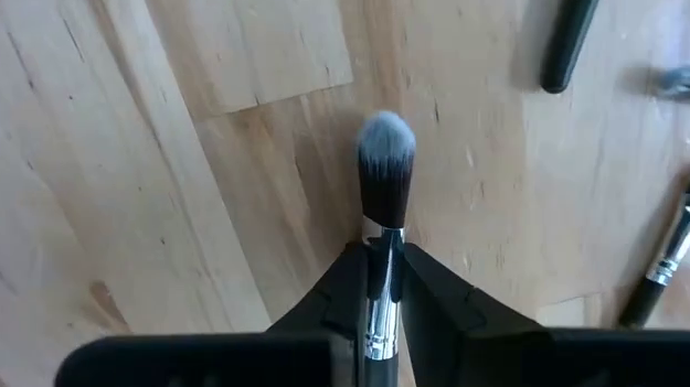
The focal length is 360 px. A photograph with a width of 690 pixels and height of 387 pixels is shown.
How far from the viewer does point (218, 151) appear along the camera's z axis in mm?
90

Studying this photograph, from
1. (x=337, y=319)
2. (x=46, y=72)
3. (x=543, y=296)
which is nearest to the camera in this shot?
(x=337, y=319)

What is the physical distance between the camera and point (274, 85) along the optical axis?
3.37 inches

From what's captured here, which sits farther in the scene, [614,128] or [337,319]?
[614,128]

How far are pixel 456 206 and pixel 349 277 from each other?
0.129 feet

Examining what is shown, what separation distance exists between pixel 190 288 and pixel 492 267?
0.293 ft

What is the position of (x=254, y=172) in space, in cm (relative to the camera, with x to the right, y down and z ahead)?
(-2.3, -0.5, 9.2)

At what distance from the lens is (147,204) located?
93 mm

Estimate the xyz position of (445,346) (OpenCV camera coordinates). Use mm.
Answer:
(19, 28, 65)

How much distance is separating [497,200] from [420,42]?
0.158 feet

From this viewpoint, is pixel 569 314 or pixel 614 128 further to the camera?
pixel 569 314

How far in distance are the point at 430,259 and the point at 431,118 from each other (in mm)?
36

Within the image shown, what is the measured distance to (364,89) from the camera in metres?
0.09

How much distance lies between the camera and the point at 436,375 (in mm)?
70

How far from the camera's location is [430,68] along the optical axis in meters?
0.09

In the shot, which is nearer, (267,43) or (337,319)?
(337,319)

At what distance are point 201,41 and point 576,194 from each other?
107mm

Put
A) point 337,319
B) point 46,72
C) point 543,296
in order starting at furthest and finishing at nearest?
1. point 543,296
2. point 46,72
3. point 337,319

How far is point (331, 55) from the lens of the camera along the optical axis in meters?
0.08

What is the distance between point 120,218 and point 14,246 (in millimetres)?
29

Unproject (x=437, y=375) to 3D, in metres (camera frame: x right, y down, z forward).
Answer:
(0.018, 0.036, 0.069)

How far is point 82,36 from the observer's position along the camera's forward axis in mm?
79

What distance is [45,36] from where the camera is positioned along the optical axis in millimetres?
79
